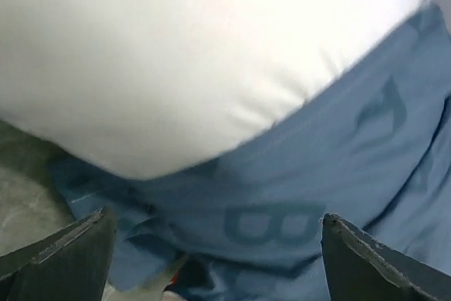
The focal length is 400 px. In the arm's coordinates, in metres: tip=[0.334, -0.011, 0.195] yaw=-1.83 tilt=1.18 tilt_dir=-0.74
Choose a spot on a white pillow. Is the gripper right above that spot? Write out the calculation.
White pillow: at (143, 46)
Going straight down, the gripper lands at: (24, 210)
Gap right in the image ≈ -0.019 m (as if seen from straight overhead; perspective puts the point's pixel right of the landing spot)
Gap up in the image ≈ 0.066 m
Image right, in the arm's axes = (cos(yaw), sin(yaw)) = (cos(-1.83), sin(-1.83)) = (-0.256, -0.967)
Image up, in the arm's axes = (-sin(yaw), cos(yaw)) = (0.967, -0.256)
Move = gap right * image right + gap up * image up = -0.019 * (-0.256, -0.967) + 0.066 * (0.967, -0.256) = (0.069, 0.001) m
New position = tip + move = (0.334, -0.011) + (0.069, 0.001) = (0.403, -0.010) m
Length of the move = sqrt(0.069^2 + 0.001^2) = 0.069 m
Lined up (within 0.02 m)? 0.069 >= 0.02, so no
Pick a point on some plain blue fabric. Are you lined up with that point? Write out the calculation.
Plain blue fabric: at (400, 149)
Going straight down, the gripper lands at: (24, 210)
Gap right in the image ≈ 0.136 m
Gap up in the image ≈ 0.039 m
Image right, in the arm's axes = (cos(yaw), sin(yaw)) = (cos(-1.83), sin(-1.83)) = (-0.256, -0.967)
Image up, in the arm's axes = (-sin(yaw), cos(yaw)) = (0.967, -0.256)
Move = gap right * image right + gap up * image up = 0.136 * (-0.256, -0.967) + 0.039 * (0.967, -0.256) = (0.003, -0.141) m
New position = tip + move = (0.334, -0.011) + (0.003, -0.141) = (0.337, -0.152) m
Length of the move = sqrt(0.003^2 + (-0.141)^2) = 0.141 m
Lined up (within 0.02 m)? 0.141 >= 0.02, so no
